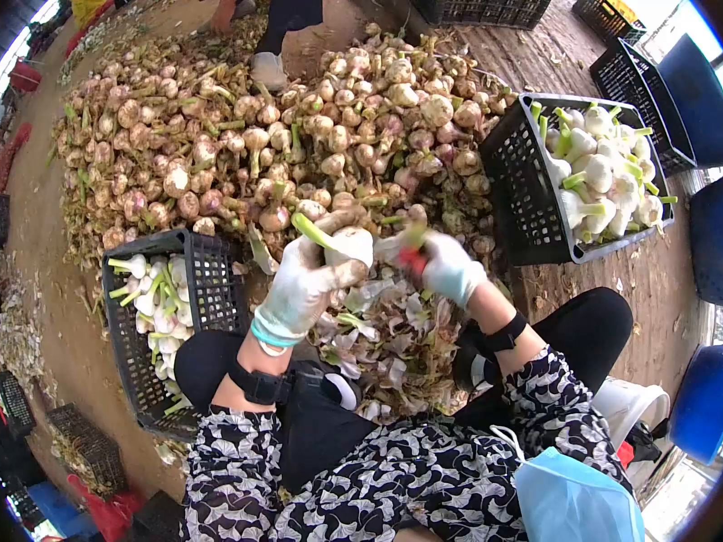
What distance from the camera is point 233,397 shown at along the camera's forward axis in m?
0.252

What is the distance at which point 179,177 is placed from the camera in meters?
0.471

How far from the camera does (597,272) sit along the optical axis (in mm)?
527

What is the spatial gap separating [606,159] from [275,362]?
0.540m

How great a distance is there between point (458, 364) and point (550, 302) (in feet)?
0.883

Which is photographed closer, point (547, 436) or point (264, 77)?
point (547, 436)

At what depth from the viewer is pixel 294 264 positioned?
260 mm

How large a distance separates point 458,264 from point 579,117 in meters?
0.407

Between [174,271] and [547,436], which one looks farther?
[174,271]

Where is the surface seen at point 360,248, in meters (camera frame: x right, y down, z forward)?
(-0.001, -0.021, 0.263)

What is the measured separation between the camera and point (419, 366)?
1.941 feet

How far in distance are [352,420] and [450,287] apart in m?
0.263

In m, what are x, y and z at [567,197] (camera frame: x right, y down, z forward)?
(0.328, -0.111, 0.339)

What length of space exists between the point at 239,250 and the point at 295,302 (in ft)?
1.503

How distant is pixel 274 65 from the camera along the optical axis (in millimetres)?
576

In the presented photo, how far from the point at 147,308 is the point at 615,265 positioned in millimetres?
1176

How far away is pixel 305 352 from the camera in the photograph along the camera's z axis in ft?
1.948

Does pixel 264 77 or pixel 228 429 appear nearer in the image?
pixel 228 429

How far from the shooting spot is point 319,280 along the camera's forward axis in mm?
241

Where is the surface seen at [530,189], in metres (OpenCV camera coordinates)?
(0.309, -0.144, 0.421)

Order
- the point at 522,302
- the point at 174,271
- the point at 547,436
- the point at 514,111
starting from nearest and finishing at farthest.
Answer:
1. the point at 547,436
2. the point at 514,111
3. the point at 174,271
4. the point at 522,302

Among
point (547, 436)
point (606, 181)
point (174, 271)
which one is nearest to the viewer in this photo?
point (547, 436)

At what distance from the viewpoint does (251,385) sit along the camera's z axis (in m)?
0.253
